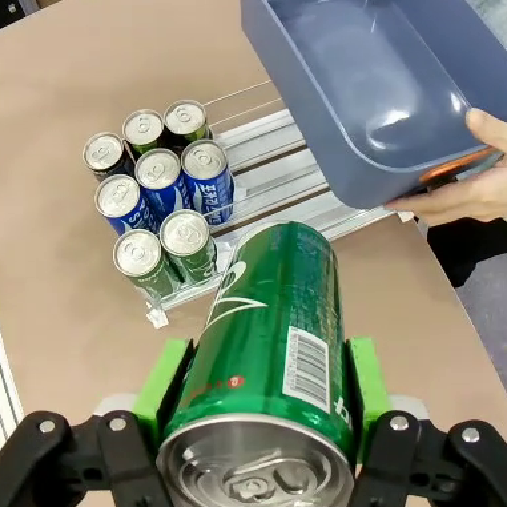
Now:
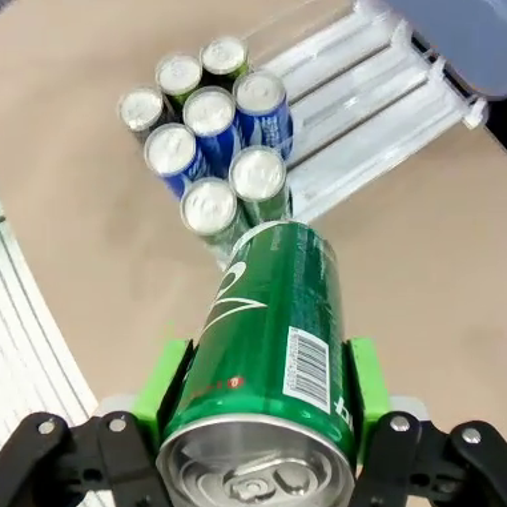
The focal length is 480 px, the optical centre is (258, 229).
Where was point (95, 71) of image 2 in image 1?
[80, 103]
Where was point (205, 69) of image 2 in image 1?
[166, 128]
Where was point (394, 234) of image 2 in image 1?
hidden
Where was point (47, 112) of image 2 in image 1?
[31, 131]
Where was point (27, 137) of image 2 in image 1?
[9, 150]
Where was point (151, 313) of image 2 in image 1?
[81, 332]
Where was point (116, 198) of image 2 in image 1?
[73, 225]
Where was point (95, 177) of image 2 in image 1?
[59, 201]
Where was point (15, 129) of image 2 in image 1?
[0, 140]
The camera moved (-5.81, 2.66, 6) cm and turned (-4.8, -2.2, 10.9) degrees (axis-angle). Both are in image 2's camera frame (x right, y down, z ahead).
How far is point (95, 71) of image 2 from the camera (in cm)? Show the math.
Same point in image 1: (80, 103)
Lens distortion: too large to triangulate
Depth ≈ 66.0 cm
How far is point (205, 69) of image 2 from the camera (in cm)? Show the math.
Same point in image 1: (166, 128)
Lens distortion: too large to triangulate
Depth ≈ 50.1 cm
